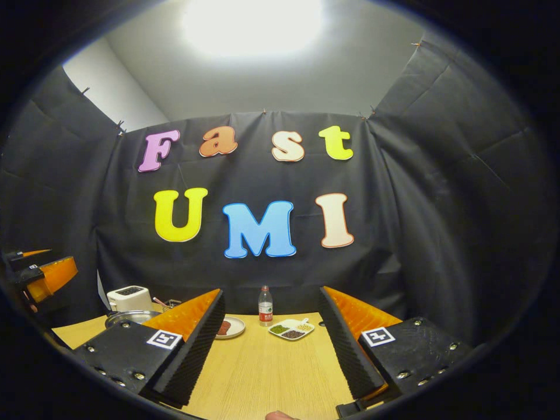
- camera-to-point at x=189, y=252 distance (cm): 87.0
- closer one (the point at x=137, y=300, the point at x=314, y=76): point at x=137, y=300
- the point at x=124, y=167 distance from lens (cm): 88.5
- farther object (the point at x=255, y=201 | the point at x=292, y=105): point at x=292, y=105
